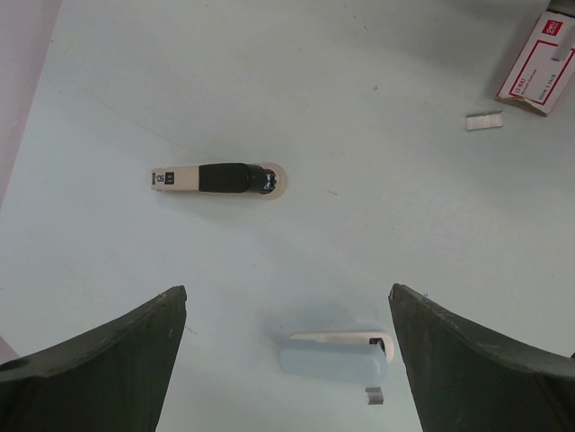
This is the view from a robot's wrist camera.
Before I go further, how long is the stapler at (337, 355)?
About 10.6 cm
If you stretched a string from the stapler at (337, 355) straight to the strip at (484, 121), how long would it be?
About 22.9 cm
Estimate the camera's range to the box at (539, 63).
About 26.5 cm
